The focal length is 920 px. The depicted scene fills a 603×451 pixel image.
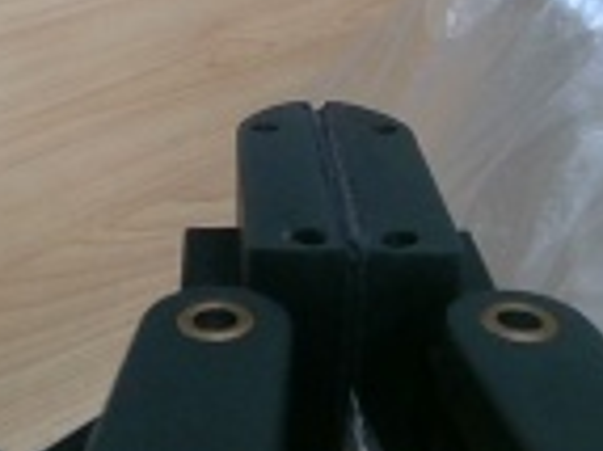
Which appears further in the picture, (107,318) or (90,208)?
(90,208)

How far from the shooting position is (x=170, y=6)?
363 millimetres

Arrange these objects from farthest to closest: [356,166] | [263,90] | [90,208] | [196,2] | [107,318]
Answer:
[196,2], [263,90], [90,208], [107,318], [356,166]

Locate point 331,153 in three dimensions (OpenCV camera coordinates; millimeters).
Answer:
(3, -9, 110)

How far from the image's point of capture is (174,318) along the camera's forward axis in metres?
0.078

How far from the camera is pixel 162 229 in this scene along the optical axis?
0.279 m

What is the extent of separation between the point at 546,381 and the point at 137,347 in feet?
0.106

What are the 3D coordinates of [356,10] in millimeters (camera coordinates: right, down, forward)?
(23, -91, 387)

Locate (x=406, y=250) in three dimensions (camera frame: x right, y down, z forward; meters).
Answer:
(0.010, 0.002, 0.088)

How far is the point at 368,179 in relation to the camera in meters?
0.102

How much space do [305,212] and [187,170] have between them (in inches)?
8.29

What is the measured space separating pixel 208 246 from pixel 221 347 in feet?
0.091

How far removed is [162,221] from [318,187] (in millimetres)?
189

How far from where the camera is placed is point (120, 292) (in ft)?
0.849

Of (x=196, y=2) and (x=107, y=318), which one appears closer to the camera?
(x=107, y=318)

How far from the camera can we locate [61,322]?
0.814 feet

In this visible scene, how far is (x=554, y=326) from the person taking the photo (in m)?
0.079

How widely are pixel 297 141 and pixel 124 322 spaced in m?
0.156

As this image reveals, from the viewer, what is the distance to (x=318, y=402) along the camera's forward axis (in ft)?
0.293

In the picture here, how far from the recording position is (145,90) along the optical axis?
324mm

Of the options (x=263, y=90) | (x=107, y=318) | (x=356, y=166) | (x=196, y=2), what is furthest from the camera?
(x=196, y=2)

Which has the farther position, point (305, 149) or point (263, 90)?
point (263, 90)

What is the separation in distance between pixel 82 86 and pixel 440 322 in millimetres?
262
